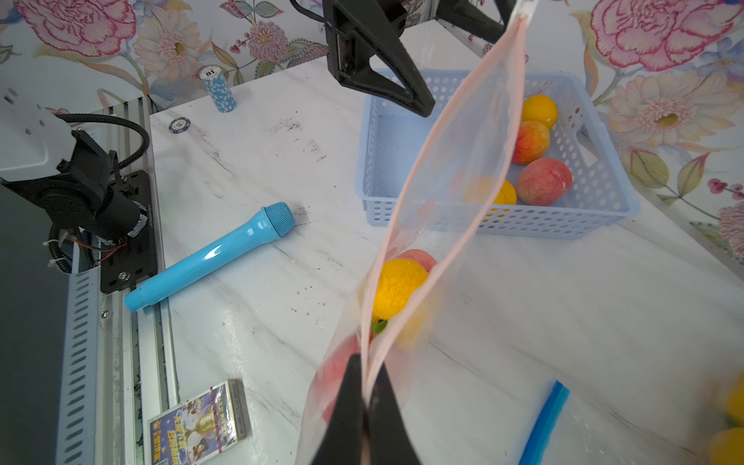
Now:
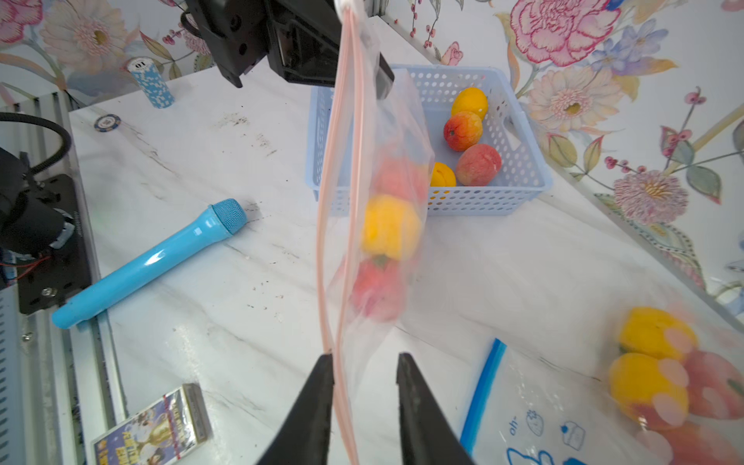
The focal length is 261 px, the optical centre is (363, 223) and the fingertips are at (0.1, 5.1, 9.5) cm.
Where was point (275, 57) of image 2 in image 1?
[334, 61]
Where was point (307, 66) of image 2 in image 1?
[361, 73]
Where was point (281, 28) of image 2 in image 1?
[341, 36]
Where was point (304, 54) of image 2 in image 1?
[359, 62]
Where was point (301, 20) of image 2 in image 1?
[359, 31]
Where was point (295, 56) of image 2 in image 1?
[351, 63]
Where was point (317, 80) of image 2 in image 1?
[367, 88]
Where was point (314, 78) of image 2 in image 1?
[364, 86]
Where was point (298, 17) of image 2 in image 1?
[357, 27]
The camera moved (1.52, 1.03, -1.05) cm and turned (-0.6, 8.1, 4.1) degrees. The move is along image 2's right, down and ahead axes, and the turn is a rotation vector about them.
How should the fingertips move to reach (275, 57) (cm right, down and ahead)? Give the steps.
Match in image 1: (334, 61)
Lens distortion: small
Corrected for the turn = (334, 61) rotated by (0.6, -8.1, -4.1) degrees = (283, 56)
Shift in x = 283 - 275 = 8 px, too small to triangulate
Estimated depth ≈ 17.0 cm
Right of the camera ≈ -5.7 cm
Down from the camera ≈ -10.1 cm
From the fingertips = (right, down, depth) - fingertips = (-5.7, -10.1, 17.0) - (0.1, 5.1, 9.5) = (-5.8, -15.2, 7.5) cm
If I closed now, would that point be between the fingertips? no
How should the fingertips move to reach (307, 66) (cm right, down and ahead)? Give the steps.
Match in image 1: (361, 73)
Lens distortion: small
Corrected for the turn = (361, 73) rotated by (0.6, -8.1, -4.1) degrees = (313, 69)
Shift in x = 313 - 307 = 6 px, too small to triangulate
Estimated depth ≈ 17.6 cm
Right of the camera ≈ -3.8 cm
Down from the camera ≈ -9.9 cm
From the fingertips = (right, down, depth) - fingertips = (-3.8, -9.9, 17.6) - (0.1, 5.1, 9.5) = (-3.9, -15.0, 8.1) cm
If I closed now, would that point be between the fingertips? no
